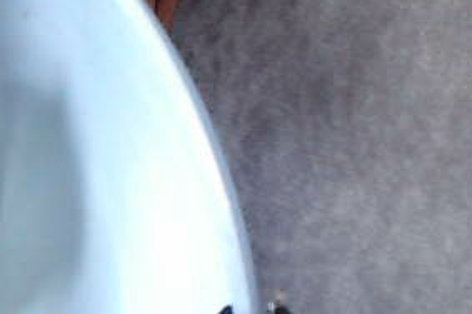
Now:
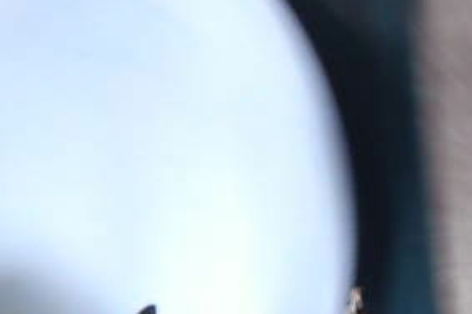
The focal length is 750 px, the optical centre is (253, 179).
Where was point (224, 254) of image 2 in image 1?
out of view
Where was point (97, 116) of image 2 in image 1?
out of view
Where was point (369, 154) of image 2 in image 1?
out of view
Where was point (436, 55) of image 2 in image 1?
out of view
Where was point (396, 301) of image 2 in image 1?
out of view
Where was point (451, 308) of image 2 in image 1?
out of view
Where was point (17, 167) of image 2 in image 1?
out of view
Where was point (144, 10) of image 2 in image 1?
out of view
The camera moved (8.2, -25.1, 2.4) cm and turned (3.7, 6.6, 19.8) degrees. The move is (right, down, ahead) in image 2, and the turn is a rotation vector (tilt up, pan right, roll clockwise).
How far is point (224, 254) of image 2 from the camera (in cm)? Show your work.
Same point in image 1: out of view, so can't triangulate
Depth ≈ 21.2 cm
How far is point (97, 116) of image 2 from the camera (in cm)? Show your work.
Same point in image 1: out of view, so can't triangulate
Depth ≈ 22.6 cm
